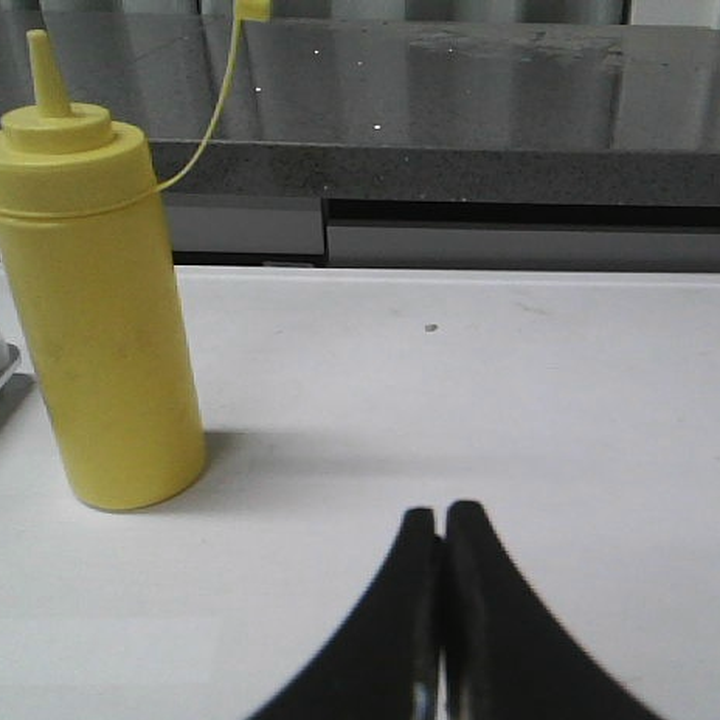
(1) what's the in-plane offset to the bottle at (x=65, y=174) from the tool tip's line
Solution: Left by 13.6 cm, up by 3.5 cm.
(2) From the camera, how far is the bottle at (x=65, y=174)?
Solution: Roughly 27.0 cm.
